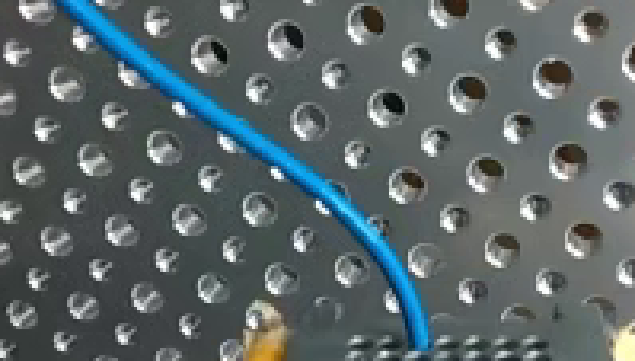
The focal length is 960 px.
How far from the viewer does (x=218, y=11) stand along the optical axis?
0.766 feet

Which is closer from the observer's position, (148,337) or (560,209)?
(560,209)

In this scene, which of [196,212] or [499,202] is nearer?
[499,202]

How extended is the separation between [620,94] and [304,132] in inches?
3.02

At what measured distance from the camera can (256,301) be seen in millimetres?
259

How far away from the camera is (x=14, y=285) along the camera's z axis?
28.1 cm

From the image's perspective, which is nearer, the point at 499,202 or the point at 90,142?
the point at 499,202

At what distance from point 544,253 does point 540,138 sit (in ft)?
0.096

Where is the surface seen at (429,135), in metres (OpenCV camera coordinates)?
(0.027, -0.011, 0.229)

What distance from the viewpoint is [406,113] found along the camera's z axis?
0.748 feet

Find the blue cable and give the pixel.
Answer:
(180, 94)

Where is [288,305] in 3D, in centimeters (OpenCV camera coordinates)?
(-0.8, 3.3, 25.6)

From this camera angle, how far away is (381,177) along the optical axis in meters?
0.235

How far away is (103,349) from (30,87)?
76mm

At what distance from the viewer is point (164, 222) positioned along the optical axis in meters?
0.259

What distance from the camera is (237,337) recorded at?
0.265 m

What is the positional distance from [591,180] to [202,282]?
0.108m

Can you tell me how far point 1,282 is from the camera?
282mm
